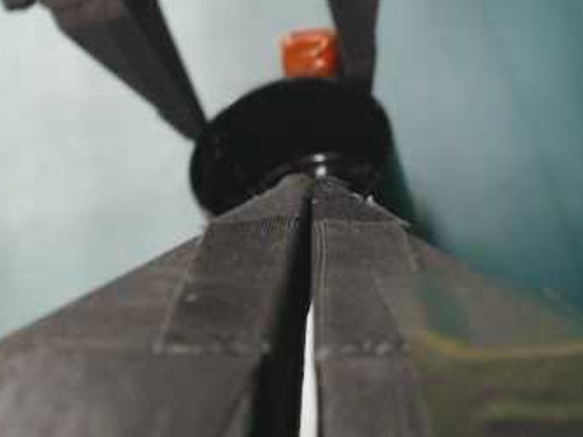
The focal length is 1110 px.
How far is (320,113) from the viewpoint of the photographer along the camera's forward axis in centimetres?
39.5

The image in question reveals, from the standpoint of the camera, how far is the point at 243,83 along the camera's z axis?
0.507m

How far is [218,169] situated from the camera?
0.392 meters

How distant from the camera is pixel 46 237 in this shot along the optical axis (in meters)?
0.475

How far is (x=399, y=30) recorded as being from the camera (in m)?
0.504

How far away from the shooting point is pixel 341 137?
15.73 inches

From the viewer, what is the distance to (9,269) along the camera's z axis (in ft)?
1.540

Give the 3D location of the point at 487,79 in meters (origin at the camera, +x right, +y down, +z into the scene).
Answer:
(0.084, -0.060, 0.469)

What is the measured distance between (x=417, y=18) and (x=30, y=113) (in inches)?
7.42

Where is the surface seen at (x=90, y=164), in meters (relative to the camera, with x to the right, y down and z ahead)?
(-0.090, -0.024, 0.499)

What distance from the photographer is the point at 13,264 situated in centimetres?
47.1

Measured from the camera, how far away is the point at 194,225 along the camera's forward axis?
459 mm

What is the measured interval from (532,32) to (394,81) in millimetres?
65

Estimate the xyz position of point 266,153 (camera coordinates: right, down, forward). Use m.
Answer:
(-0.009, -0.024, 0.405)
